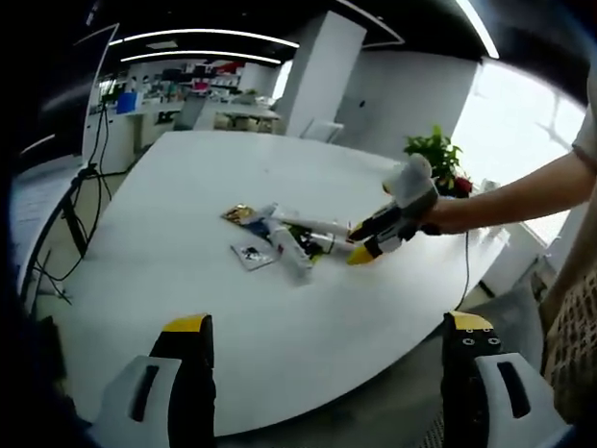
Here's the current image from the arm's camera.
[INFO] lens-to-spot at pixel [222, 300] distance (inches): 9.3
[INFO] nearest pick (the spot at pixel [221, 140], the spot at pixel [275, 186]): spot at pixel [275, 186]
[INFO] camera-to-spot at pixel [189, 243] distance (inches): 11.8
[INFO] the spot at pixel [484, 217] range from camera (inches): 8.1
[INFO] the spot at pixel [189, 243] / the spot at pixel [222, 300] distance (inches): 4.8
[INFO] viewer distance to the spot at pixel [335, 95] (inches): 99.3
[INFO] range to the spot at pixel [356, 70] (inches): 112.8
